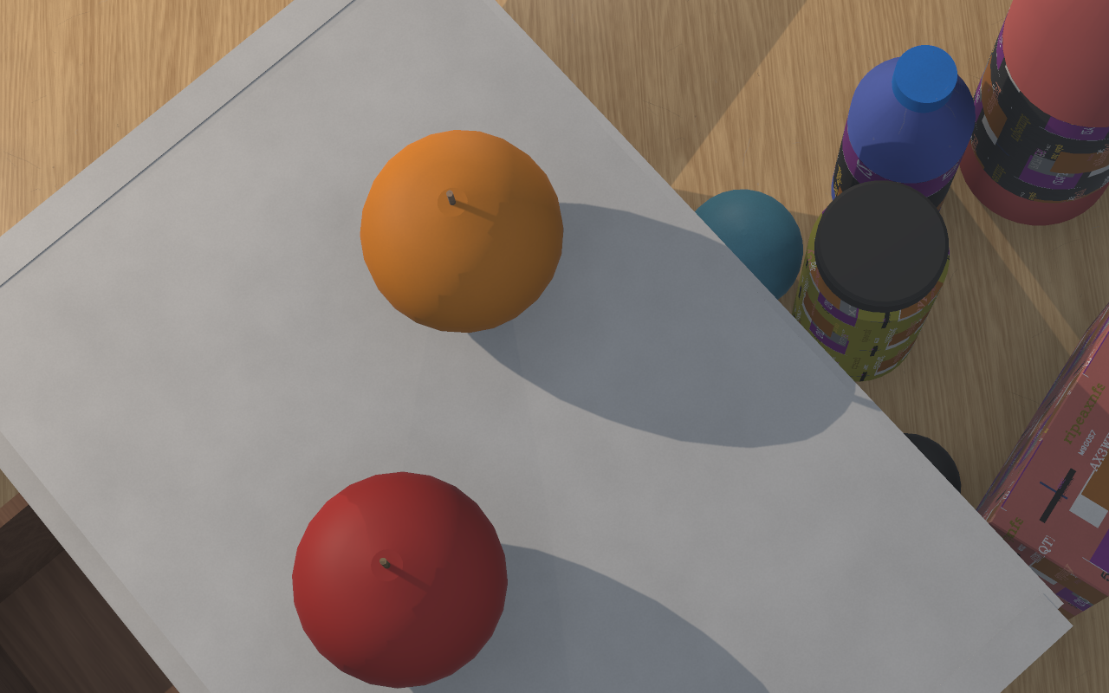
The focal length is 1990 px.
[INFO] the bottle at (907, 125) range from camera: 97.7 cm
[INFO] the jar at (872, 275) range from camera: 95.3 cm
[INFO] pixel (724, 264) range from camera: 80.9 cm
[INFO] pixel (359, 609) range from camera: 71.1 cm
[INFO] pixel (367, 631) range from camera: 71.2 cm
[INFO] pixel (1060, 162) range from camera: 101.4 cm
[INFO] distance camera to pixel (302, 249): 82.1 cm
[INFO] pixel (494, 236) depth value: 74.5 cm
